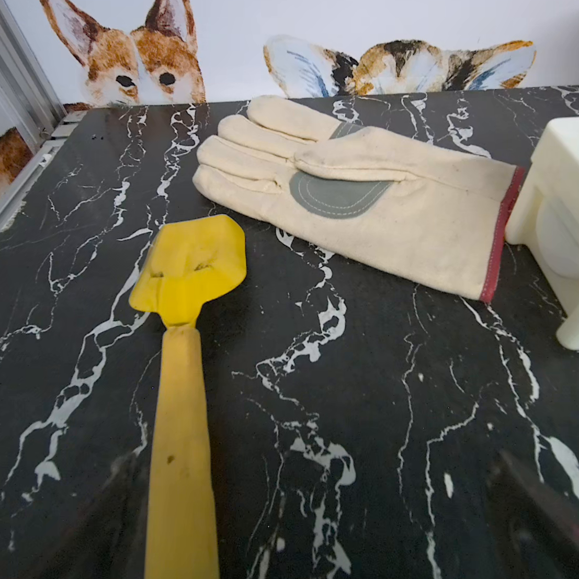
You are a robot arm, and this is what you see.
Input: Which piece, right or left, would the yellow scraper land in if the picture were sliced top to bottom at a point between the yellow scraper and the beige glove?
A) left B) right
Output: A
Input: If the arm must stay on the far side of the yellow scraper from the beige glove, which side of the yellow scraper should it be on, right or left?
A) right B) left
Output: B
